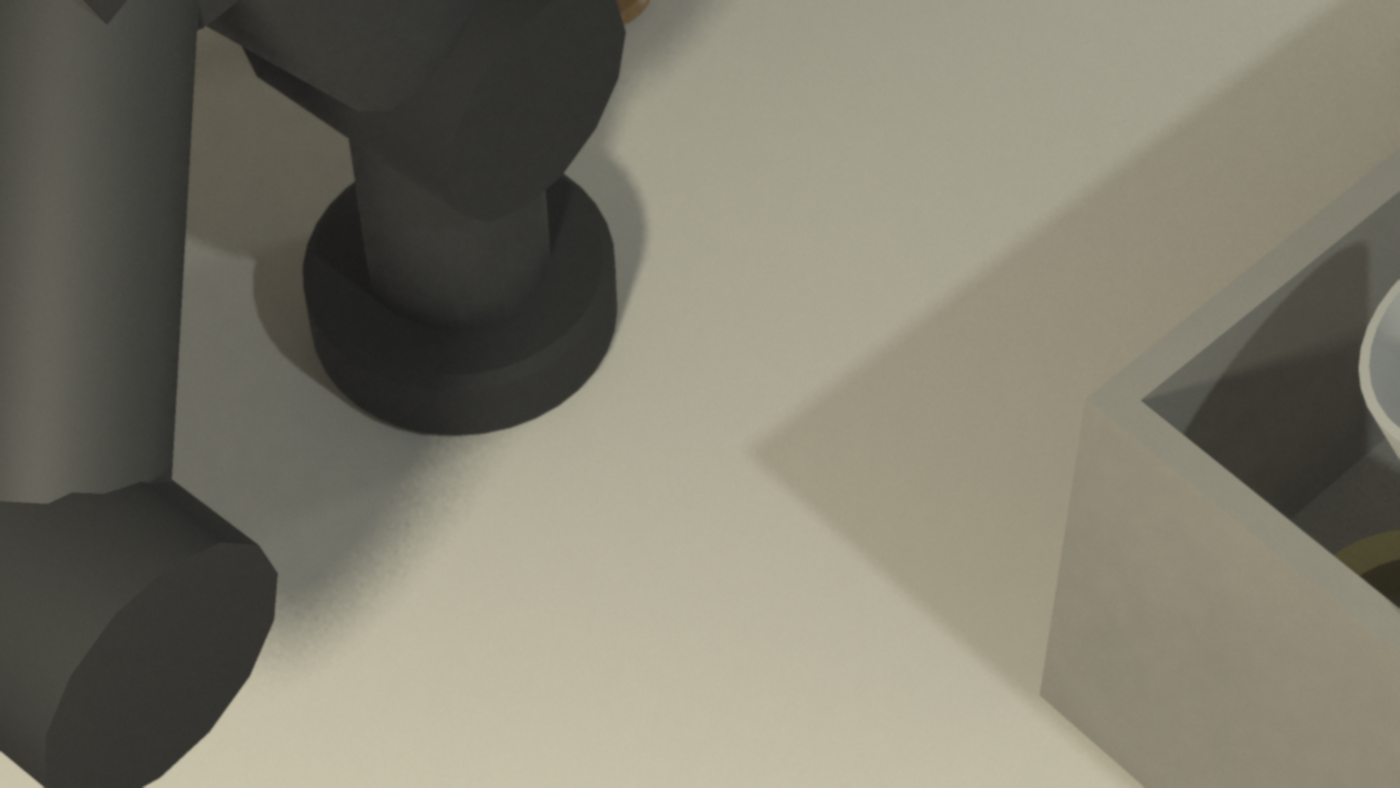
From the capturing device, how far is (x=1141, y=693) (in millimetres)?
1005

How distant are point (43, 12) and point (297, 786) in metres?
0.328

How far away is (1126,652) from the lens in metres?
0.997

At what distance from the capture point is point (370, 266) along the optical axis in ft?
3.644

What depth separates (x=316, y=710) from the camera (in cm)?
106.1

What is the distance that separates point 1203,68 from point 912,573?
263mm

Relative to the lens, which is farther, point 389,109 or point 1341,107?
point 1341,107

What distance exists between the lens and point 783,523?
110.4 cm

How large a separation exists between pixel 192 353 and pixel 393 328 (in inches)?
3.39

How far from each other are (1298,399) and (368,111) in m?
0.315

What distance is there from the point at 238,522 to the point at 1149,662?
0.327m

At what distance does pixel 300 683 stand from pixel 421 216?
0.535ft

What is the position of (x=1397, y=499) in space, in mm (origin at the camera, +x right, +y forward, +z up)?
(244, 1105, -37)

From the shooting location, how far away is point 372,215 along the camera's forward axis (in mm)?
1079

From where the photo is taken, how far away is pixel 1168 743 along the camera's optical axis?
1.011 metres

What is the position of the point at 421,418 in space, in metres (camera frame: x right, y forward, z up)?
(-0.099, 1.116, -0.009)

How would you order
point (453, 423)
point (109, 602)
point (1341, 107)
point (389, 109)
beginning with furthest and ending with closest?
point (1341, 107)
point (453, 423)
point (389, 109)
point (109, 602)

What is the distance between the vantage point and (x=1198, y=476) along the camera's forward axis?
0.909 meters

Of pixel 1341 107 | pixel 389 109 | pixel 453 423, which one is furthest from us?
pixel 1341 107

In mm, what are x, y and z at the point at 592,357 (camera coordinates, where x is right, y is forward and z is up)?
(-38, 1130, 13)

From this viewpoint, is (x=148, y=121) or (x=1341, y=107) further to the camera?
(x=1341, y=107)

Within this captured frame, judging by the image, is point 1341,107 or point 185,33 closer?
point 185,33

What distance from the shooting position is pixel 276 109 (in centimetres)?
121.9
